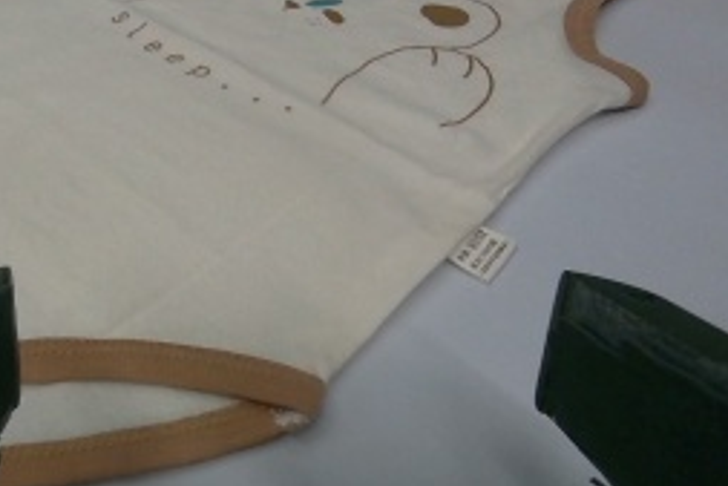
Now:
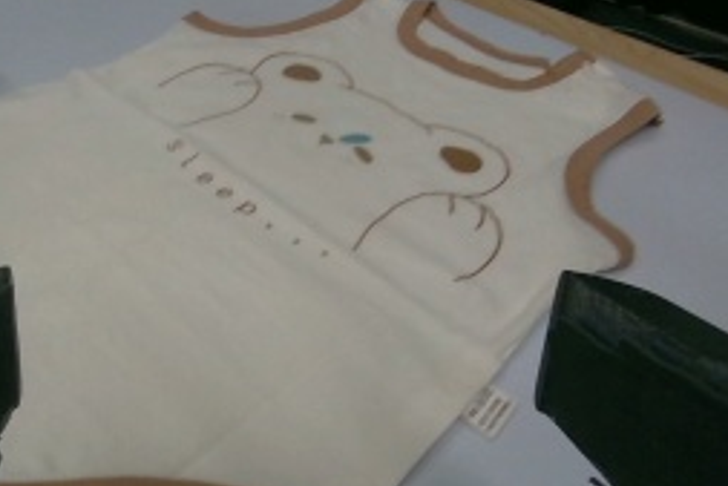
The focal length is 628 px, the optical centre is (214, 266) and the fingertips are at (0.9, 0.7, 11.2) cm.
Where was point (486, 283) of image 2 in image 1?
[476, 127]
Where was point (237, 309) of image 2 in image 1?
[185, 166]
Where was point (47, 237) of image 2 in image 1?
out of view
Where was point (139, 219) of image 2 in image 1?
[76, 87]
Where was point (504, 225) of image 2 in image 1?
[496, 72]
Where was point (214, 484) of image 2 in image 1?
[149, 342]
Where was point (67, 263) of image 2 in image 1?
out of view
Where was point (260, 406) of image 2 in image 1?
[208, 260]
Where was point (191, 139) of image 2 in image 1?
[139, 11]
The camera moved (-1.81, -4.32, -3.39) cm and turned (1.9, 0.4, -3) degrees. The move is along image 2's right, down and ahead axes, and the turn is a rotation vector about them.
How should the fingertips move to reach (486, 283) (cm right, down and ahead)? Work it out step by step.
Match in image 1: (476, 127)
Lens distortion: small
With the camera's turn undone = (476, 127) rotated by (-1.9, -0.4, 3) degrees = (476, 163)
Shift in y = 163 - 283 = -120 px
Pixels from centre = 163 - 266 = -103 px
Depth = (focal length × move down - pixels from centre × move ahead) / shift = (628 × (-4.32) - (-103) × (-3.39)) / (-120) = (-2712.96 - 349.17) / (-120) = -3062.13 / (-120) = 25.5 cm
Right of the camera = (x - centre x) × depth / focal length = (486 - 214) × 25.5 / 628 = 11.0 cm
Down from the camera = (y - centre y) × depth / focal length = (283 - 266) × 25.5 / 628 = 0.7 cm
From the fingertips = (right, down, depth) - fingertips = (11.0, 0.7, 25.5) - (0.9, 0.7, 11.2) = (10.1, 0.0, 14.3) cm
Between the fingers? no
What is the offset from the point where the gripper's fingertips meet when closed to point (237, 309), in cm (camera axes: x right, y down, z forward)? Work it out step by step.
Match in image 1: (185, 166)
Lens distortion: small
With the camera's turn undone = (185, 166) rotated by (-1.9, -0.4, 3) degrees = (185, 186)
Shift in y = 186 - 309 = -123 px
Pixels from centre = 186 - 266 = -80 px
Depth = (focal length × move down - pixels from centre × move ahead) / shift = (628 × (-4.32) - (-80) × (-3.39)) / (-123) = (-2712.96 - 271.2) / (-123) = -2984.16 / (-123) = 24.3 cm
Right of the camera = (x - centre x) × depth / focal length = (237 - 214) × 24.3 / 628 = 0.9 cm
Down from the camera = (y - centre y) × depth / focal length = (309 - 266) × 24.3 / 628 = 1.7 cm
From the fingertips = (right, down, depth) - fingertips = (0.9, 1.7, 24.3) - (0.9, 0.7, 11.2) = (0.0, 1.0, 13.1) cm
Between the fingers? no
